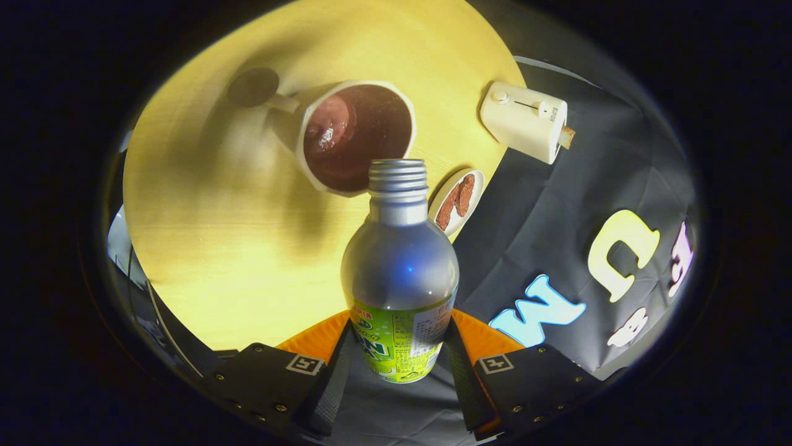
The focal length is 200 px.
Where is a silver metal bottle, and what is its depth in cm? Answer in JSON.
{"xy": [400, 267], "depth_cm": 8.4}
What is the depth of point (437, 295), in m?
0.089
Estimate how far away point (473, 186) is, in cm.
48.3
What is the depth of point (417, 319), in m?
0.090
